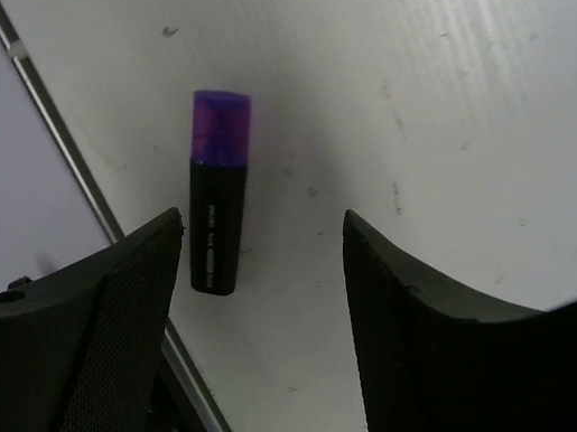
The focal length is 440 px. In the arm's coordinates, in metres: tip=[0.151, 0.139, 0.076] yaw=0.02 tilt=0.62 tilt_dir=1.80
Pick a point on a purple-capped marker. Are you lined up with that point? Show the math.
Purple-capped marker: at (220, 129)
Where the gripper would land if it went straight down: (287, 166)
Gap right in the picture ≈ -0.029 m
Gap up in the picture ≈ 0.021 m
Picture right, in the arm's axes = (cos(yaw), sin(yaw)) = (cos(0.02), sin(0.02)) = (1.000, 0.020)
Picture up, in the arm's axes = (-sin(yaw), cos(yaw)) = (-0.020, 1.000)
Move = gap right * picture right + gap up * picture up = -0.029 * (1.000, 0.020) + 0.021 * (-0.020, 1.000) = (-0.029, 0.020) m
Target = tip + move = (0.151, 0.139) + (-0.029, 0.020) = (0.122, 0.159) m
Length of the move = sqrt((-0.029)^2 + 0.020^2) = 0.035 m
Lined up (within 0.02 m)? 0.035 >= 0.02, so no
